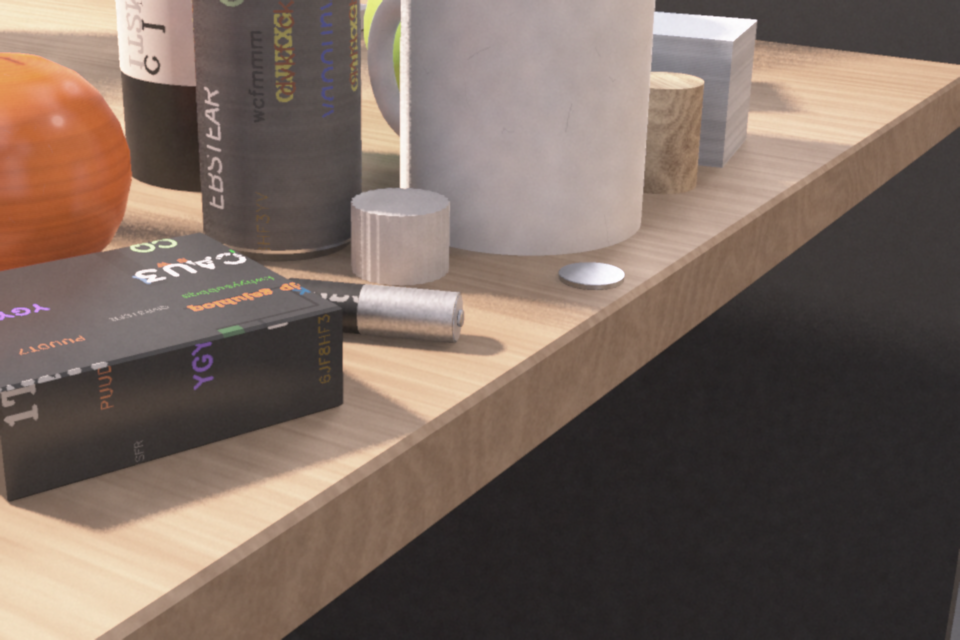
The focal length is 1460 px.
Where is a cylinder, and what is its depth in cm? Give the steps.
Location: (673, 133)
Edges: (669, 193), (677, 73)
Span in pixels = √((677 - 669)² + (193 - 73)²) = 120 px
Real span ≈ 4.6 cm
Depth = focal length × real span / span in pixels = 1460 × 4.6 / 120 = 56.0 cm
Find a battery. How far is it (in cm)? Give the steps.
Location: (393, 310)
Edges: (373, 335), (378, 285)
Span in pixels = √((378 - 373)² + (335 - 285)²) = 50 px
Real span ≈ 1.4 cm
Depth = focal length × real span / span in pixels = 1460 × 1.4 / 50 = 40.9 cm
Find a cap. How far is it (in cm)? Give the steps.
Location: (400, 236)
Edges: (351, 237), (448, 237)
Span in pixels = 448 - 351 = 97 px
Real span ≈ 3.0 cm
Depth = focal length × real span / span in pixels = 1460 × 3.0 / 97 = 45.2 cm
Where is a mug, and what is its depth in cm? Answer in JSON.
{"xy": [521, 116], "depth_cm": 46.8}
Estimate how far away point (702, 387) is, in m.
1.077
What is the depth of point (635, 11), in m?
0.472
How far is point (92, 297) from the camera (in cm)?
36.3
